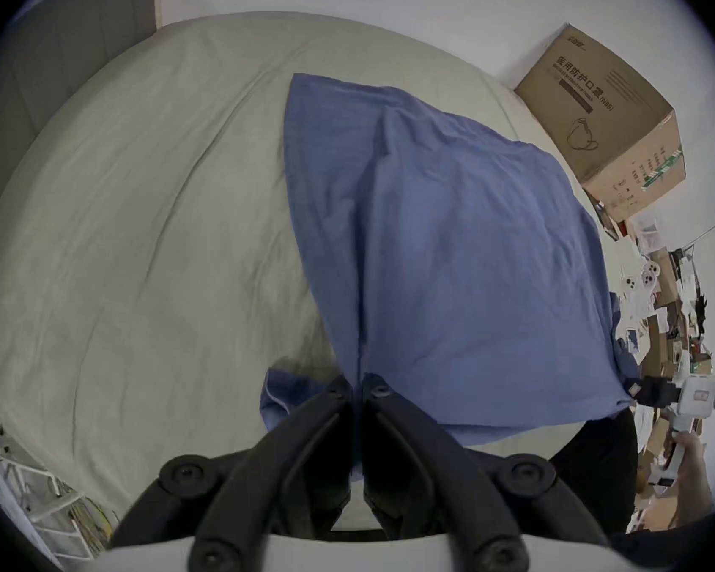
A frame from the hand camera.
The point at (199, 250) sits 6 inches from the camera.
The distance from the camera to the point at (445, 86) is 15 inches.
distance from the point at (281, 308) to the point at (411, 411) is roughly 4 inches
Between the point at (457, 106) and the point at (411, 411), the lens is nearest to the point at (411, 411).
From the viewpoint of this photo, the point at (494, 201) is 10 inches away.
